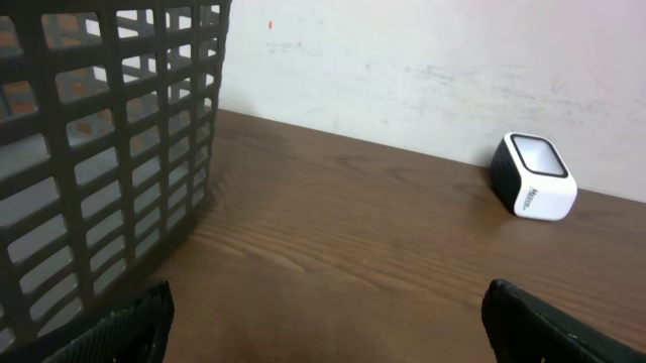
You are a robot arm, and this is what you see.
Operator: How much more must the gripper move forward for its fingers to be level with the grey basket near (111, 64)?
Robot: 9.8 centimetres
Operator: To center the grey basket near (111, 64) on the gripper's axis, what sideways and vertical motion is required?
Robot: Left 10.4 centimetres, then up 5.4 centimetres
